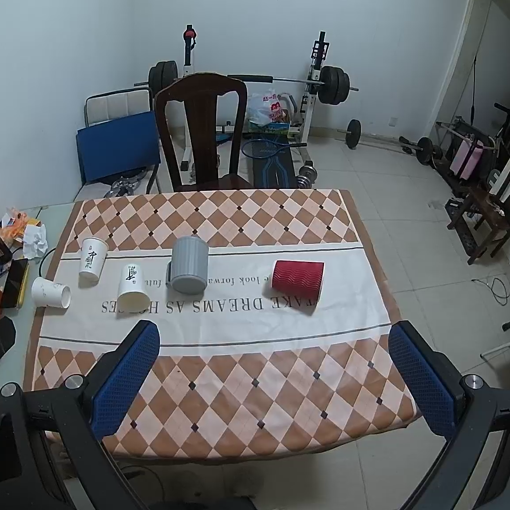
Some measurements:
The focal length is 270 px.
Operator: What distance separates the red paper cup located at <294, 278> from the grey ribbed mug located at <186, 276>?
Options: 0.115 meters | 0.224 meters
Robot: 0.224 meters
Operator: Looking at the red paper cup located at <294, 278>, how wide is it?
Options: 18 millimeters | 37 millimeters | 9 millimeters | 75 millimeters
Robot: 75 millimeters
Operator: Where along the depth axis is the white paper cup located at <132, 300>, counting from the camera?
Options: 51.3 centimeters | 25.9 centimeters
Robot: 51.3 centimeters
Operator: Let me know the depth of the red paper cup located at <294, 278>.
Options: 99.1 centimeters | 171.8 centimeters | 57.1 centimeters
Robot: 57.1 centimeters
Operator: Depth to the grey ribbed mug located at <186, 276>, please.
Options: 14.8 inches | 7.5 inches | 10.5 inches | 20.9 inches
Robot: 20.9 inches
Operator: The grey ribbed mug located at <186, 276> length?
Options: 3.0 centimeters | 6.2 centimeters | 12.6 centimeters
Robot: 12.6 centimeters
